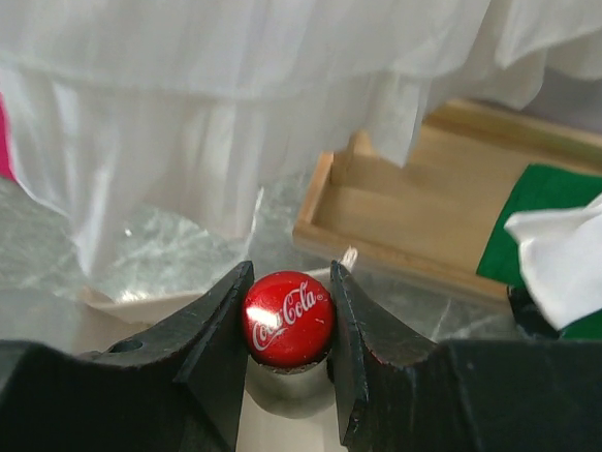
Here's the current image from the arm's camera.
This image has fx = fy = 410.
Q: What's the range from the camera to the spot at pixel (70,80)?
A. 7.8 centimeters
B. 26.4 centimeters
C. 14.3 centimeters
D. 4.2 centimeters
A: C. 14.3 centimeters
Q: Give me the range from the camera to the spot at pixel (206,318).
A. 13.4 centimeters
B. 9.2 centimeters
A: B. 9.2 centimeters
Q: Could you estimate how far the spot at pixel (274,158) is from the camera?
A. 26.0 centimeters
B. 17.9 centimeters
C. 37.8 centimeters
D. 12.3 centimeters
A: A. 26.0 centimeters
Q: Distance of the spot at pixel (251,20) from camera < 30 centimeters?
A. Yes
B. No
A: A. Yes
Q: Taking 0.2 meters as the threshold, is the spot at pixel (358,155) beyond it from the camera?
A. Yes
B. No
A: A. Yes
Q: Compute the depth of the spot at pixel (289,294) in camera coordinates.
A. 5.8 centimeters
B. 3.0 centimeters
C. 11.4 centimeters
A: C. 11.4 centimeters
